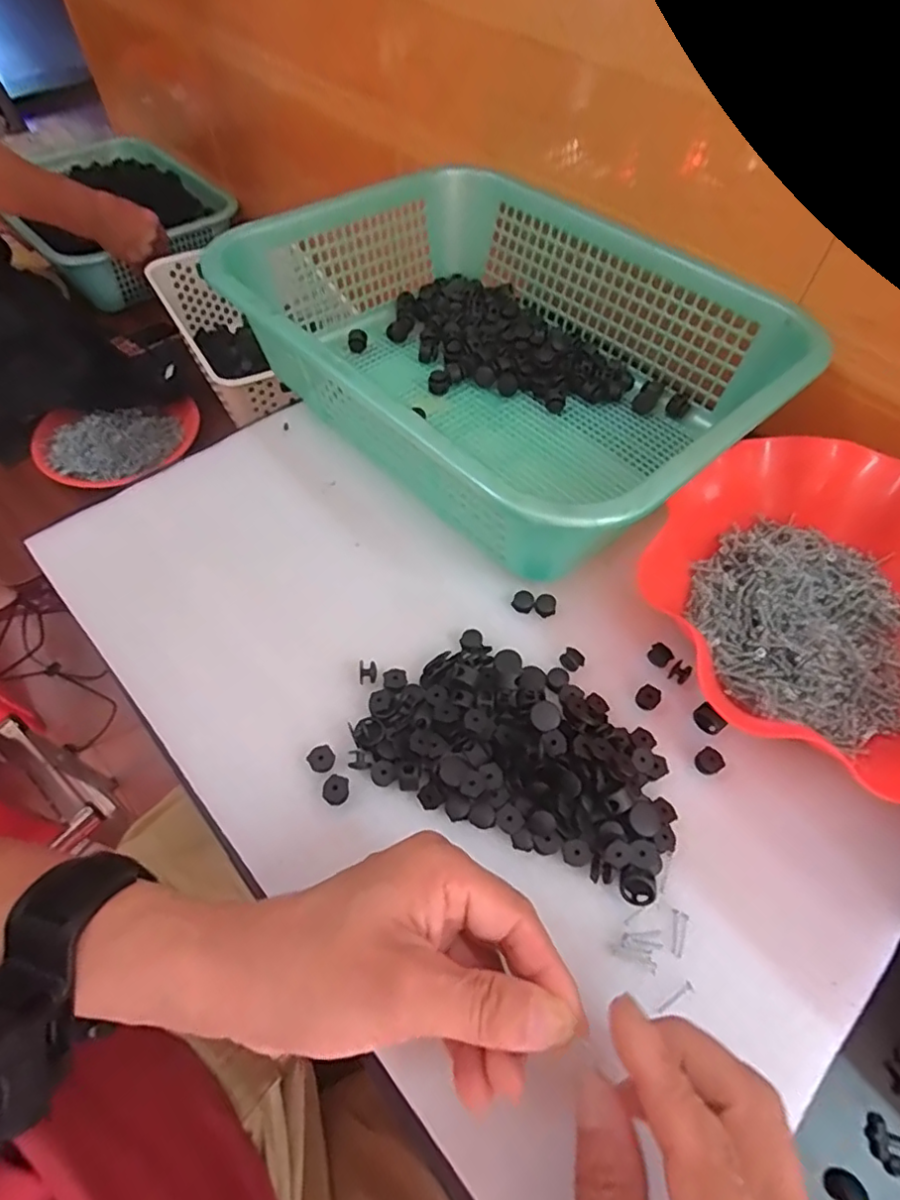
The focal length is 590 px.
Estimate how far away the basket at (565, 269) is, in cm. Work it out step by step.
Endpoints: (239, 225), (617, 536)
Actual size ≈ 36.8 cm
Size in the image = sqrt((617 - 239)^2 + (536 - 225)^2) = 489 px
Depth = focal length * actual size / size in the image = 590 * 36.8 / 489 = 44.4 cm
